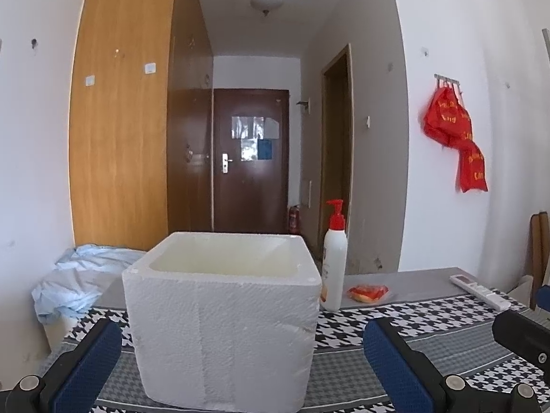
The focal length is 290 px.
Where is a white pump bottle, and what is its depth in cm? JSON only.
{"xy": [335, 257], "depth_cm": 48.7}
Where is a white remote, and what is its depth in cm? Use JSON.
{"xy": [479, 291], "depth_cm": 49.1}
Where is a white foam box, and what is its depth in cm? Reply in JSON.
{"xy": [222, 322], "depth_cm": 24.9}
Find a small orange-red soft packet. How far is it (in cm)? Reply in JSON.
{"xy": [368, 293], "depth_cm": 53.1}
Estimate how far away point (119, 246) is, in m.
1.55
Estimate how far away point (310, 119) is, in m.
3.29
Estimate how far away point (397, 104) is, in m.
1.38
